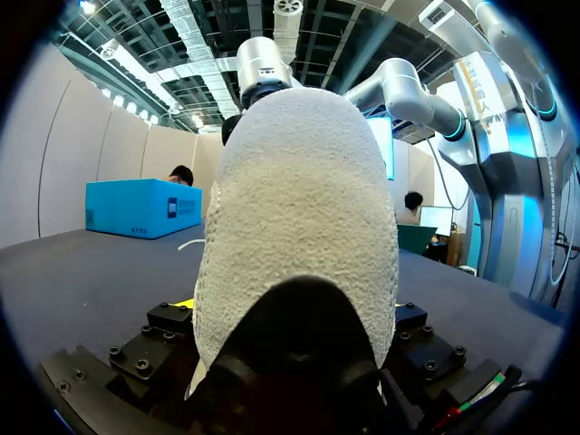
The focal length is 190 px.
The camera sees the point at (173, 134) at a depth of 2120 millimetres.
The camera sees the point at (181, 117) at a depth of 4552 millimetres.
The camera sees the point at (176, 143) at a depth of 2177 millimetres.
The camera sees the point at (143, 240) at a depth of 339 millimetres.
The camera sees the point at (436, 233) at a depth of 1921 millimetres.
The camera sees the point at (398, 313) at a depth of 83 millimetres.
